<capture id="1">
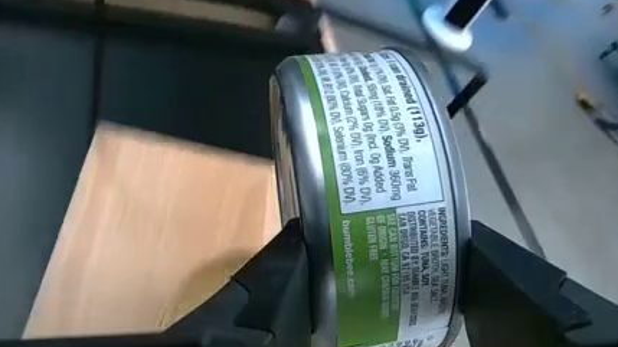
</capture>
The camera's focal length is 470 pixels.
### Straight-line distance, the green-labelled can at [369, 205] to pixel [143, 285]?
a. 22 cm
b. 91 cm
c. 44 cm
a. 22 cm

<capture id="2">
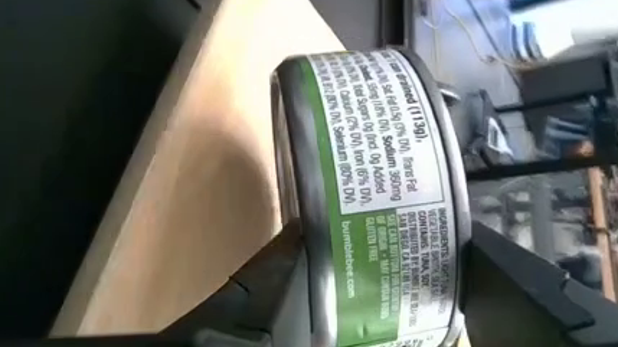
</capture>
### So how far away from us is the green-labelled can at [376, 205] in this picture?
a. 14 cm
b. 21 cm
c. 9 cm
c. 9 cm

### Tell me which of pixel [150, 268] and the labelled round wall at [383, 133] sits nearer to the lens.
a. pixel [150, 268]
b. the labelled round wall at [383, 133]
b. the labelled round wall at [383, 133]

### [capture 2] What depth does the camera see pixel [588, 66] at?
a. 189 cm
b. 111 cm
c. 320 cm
c. 320 cm

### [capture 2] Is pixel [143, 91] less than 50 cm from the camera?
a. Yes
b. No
a. Yes

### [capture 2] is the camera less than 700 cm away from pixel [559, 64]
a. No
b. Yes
b. Yes

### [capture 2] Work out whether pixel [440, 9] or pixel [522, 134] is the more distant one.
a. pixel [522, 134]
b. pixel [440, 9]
a. pixel [522, 134]

